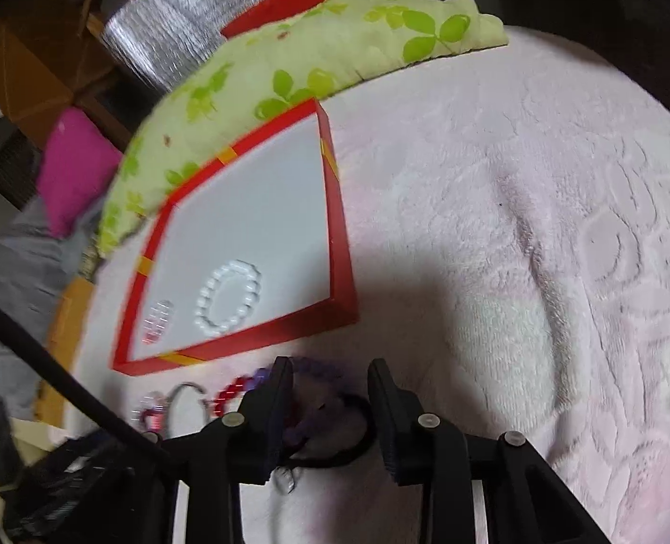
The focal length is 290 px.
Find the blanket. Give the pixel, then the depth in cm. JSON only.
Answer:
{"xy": [534, 239], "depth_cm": 13.4}

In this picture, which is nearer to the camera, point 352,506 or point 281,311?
point 352,506

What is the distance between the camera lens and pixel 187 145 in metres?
0.39

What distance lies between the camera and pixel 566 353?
0.319 feet

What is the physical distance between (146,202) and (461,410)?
0.58 metres

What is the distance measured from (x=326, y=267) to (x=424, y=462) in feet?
0.45

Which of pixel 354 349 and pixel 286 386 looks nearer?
pixel 286 386

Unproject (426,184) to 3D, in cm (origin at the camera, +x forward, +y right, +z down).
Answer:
(19.3, 6.5, -6.3)

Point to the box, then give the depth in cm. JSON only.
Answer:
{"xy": [340, 250], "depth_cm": 17.5}

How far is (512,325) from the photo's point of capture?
0.392 feet

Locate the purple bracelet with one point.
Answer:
[316,367]

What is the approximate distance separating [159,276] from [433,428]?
34.2 centimetres

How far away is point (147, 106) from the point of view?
81.3 centimetres

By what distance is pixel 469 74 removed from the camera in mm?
252

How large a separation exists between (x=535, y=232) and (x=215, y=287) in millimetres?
239

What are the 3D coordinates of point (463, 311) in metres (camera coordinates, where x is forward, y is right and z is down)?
(0.136, 0.065, 0.019)

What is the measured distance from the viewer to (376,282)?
6.64 inches

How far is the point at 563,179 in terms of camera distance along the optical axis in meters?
0.14

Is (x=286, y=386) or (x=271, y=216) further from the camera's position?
(x=271, y=216)

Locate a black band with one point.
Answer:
(349, 452)

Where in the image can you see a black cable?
[38, 358]

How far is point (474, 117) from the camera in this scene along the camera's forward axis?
0.687 feet
